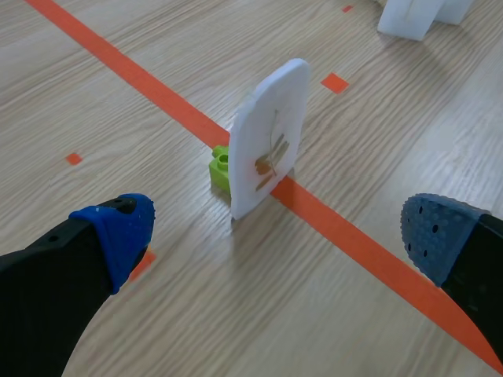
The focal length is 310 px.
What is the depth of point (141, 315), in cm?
16.6
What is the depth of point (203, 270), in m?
0.179
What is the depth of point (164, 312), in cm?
16.8
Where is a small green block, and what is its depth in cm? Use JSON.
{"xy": [222, 167], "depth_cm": 19.3}
